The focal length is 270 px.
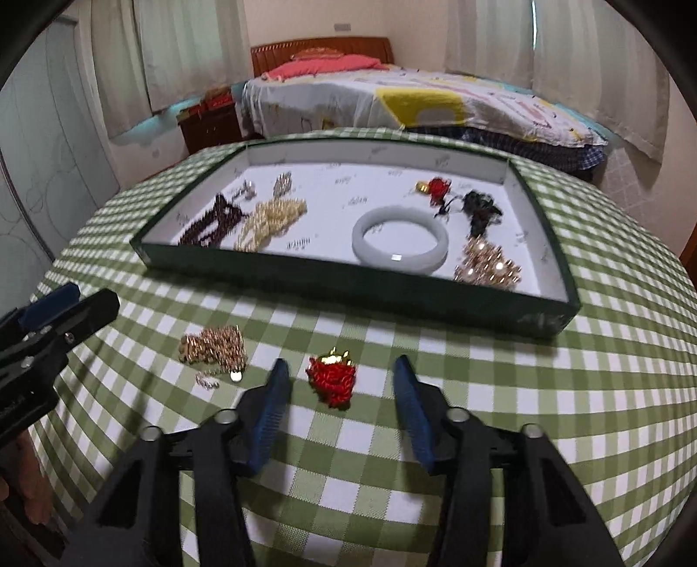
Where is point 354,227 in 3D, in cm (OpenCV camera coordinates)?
(1.1, -5.2, 19.1)

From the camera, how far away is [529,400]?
0.107 m

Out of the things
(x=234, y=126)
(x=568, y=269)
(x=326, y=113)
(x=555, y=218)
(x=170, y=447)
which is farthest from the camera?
(x=234, y=126)

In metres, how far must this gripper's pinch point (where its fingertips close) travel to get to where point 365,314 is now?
0.038

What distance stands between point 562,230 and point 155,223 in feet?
1.313

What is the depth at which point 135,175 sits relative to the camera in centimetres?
173.2

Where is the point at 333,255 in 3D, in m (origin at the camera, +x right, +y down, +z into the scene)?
(-0.004, -0.030, 0.185)

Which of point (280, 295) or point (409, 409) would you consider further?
point (280, 295)

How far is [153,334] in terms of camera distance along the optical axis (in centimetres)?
15.6

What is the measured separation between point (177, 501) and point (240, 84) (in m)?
2.515

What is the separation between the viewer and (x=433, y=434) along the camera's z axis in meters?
0.070

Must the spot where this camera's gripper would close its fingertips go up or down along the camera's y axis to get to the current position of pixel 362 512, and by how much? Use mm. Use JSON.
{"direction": "down", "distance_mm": 54}

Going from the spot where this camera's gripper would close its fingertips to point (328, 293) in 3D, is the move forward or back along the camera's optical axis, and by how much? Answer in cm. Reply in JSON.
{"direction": "forward", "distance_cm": 2.2}

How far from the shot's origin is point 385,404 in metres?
0.118

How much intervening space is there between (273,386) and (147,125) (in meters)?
2.631

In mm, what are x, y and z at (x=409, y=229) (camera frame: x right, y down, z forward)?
(54, -54, 197)

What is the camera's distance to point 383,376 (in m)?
0.127

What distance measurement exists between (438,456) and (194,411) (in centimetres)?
12.2

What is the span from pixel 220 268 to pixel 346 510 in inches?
6.22

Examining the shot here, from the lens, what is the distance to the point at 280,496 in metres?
0.092

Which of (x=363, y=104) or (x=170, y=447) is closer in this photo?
(x=170, y=447)

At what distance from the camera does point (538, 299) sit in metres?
0.104

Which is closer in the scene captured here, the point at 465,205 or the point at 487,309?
the point at 487,309

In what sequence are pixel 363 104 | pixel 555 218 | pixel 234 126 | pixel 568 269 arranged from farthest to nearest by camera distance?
pixel 234 126 > pixel 363 104 > pixel 555 218 > pixel 568 269

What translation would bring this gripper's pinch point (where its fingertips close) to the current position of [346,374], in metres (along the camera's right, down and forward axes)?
(0.002, -0.002, -0.009)

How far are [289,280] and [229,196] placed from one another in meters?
0.183

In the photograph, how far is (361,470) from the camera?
0.099 metres
